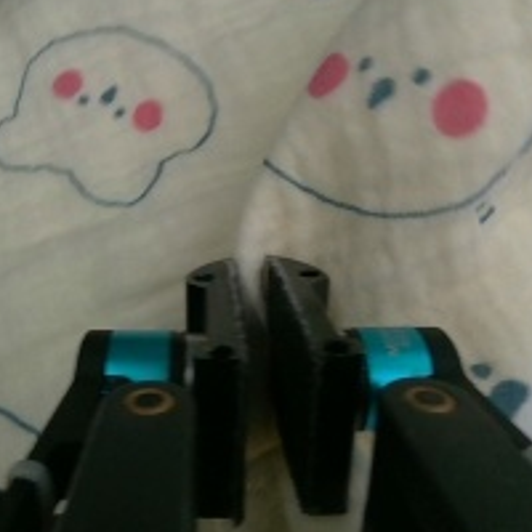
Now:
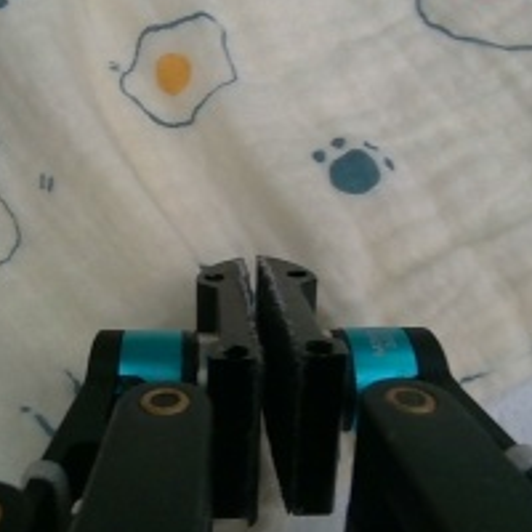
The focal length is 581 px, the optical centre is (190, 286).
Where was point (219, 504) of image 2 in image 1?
on the gripper
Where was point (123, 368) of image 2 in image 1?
on the gripper
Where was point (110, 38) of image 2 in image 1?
hidden
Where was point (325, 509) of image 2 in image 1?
on the gripper
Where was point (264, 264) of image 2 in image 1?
on the gripper
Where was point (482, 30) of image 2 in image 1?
out of view
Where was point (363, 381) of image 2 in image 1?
on the gripper
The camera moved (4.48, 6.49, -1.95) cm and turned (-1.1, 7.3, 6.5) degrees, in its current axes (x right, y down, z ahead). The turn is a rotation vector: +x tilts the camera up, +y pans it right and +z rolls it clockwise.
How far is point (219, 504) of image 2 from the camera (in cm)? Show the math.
Match in image 1: it moves with the camera, so can't triangulate
Depth: about 8.1 cm
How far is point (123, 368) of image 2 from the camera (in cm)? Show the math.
Match in image 1: it moves with the camera, so can't triangulate
Depth: about 8.2 cm
